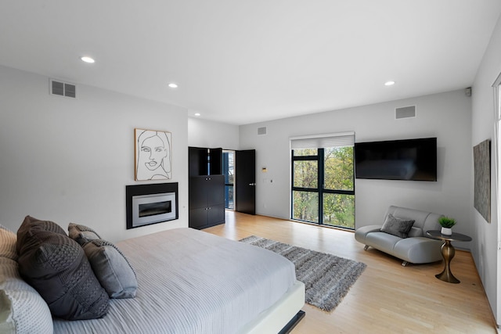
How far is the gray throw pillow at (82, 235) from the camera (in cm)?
187.2
